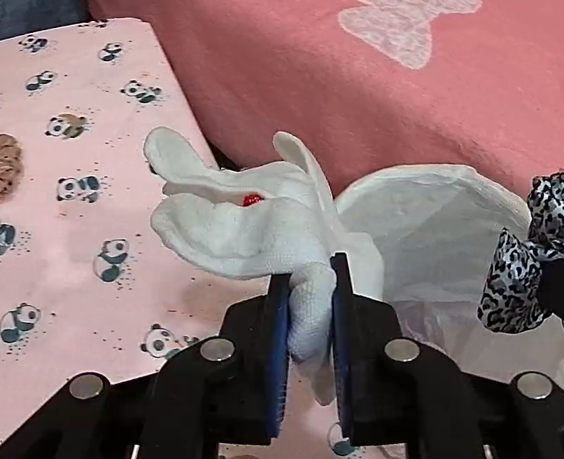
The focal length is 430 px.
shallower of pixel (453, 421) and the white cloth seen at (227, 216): Pixel (453, 421)
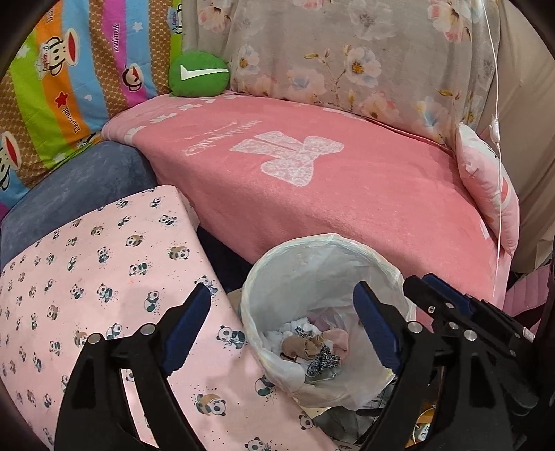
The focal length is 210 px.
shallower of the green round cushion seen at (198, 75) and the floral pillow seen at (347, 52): The floral pillow
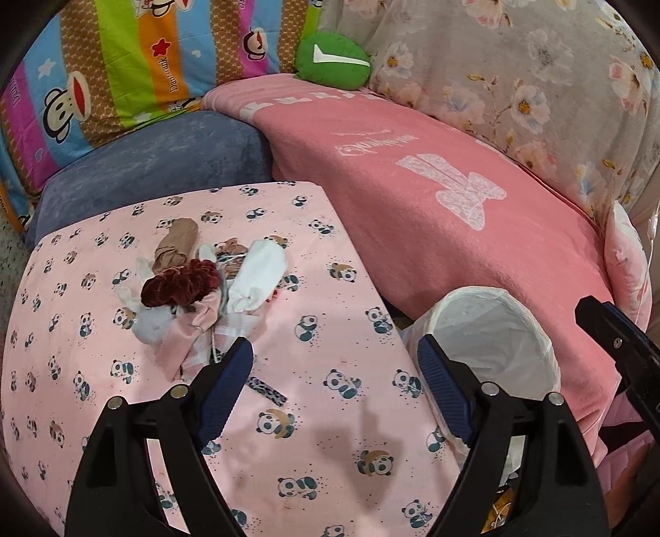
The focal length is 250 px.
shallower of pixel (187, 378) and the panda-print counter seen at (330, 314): Pixel (187, 378)
